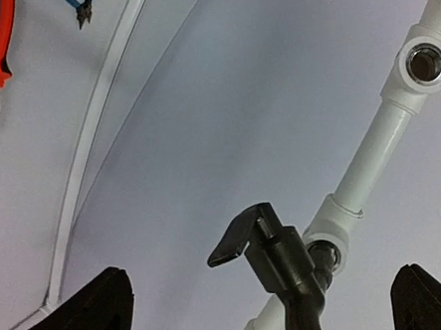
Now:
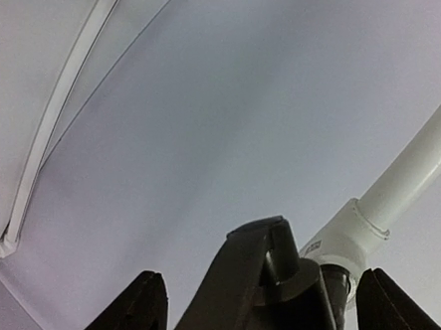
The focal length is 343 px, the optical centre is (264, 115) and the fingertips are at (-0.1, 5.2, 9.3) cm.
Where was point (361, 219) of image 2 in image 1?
[337, 206]
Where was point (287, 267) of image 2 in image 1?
[274, 226]
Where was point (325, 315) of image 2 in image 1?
[302, 254]
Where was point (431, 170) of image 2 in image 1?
[381, 159]
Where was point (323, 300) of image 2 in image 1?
[300, 246]
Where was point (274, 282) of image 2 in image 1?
[268, 236]
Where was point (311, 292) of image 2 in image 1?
[289, 240]
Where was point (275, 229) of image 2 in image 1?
[261, 206]
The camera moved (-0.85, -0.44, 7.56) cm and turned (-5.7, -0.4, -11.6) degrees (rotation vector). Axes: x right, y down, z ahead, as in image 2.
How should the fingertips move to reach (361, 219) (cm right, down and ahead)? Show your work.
Match in image 1: (337, 206)
Lens distortion: too large to triangulate
Estimated depth ≈ 18.0 cm
Right of the camera ≈ 5.4 cm
Down from the camera ≈ 5.8 cm
Offset = (right, down, depth) − fingertips = (5.4, 5.8, 18.0) − (-0.1, 5.2, 9.3) = (5.5, 0.6, 8.7) cm
Would the fingertips close on that exact spot? no
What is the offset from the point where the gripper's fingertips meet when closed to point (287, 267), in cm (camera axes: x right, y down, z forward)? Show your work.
Match in image 1: (274, 226)
Lens distortion: large, but it has little effect on this depth
Corrected for the turn = (274, 226) rotated by (5.7, 0.4, 11.6) degrees = (258, 190)
Shift in y = 190 − 267 = -77 px
Pixels from centre = 190 − 115 = 75 px
Depth = (focal length × move down − pixels from centre × move ahead) / shift = (343 × (-0.44) − 75 × 7.56) / (-77) = (-150.92 − 567) / (-77) = -717.92 / (-77) = 9.3 cm
Right of the camera ≈ 0.7 cm
Down from the camera ≈ 4.4 cm
Offset = (right, down, depth) − fingertips = (0.7, 4.4, 9.3) − (-0.1, 5.2, 9.3) = (0.8, -0.8, 0.0) cm
Would the fingertips close on that exact spot? yes
